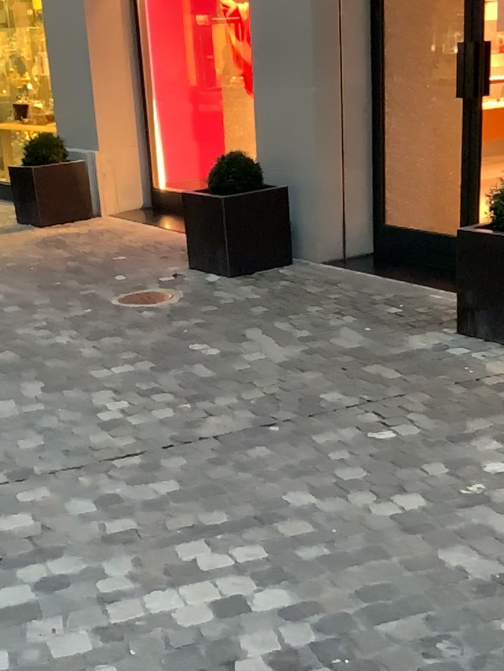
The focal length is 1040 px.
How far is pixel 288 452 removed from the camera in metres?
3.58

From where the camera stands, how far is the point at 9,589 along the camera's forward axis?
2742mm

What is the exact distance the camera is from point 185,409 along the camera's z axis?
4108 mm

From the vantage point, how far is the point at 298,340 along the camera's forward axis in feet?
16.2

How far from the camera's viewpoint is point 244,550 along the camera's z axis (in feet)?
9.42

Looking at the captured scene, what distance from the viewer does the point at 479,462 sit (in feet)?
11.1

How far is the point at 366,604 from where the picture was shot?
2.55 meters

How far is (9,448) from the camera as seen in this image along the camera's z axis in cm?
382

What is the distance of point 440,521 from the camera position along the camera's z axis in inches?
117
